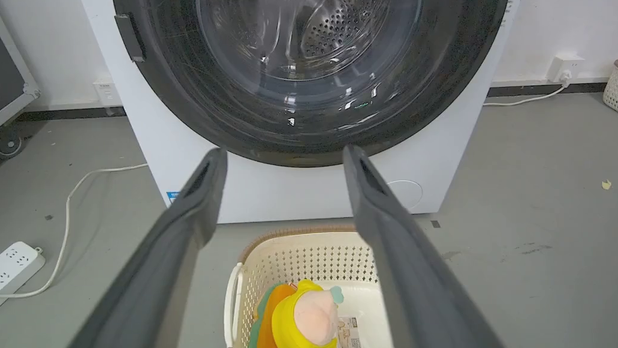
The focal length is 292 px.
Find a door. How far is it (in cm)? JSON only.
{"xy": [451, 68], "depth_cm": 39.9}
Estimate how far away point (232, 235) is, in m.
0.68
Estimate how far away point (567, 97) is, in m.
1.08
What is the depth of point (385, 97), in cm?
43.9
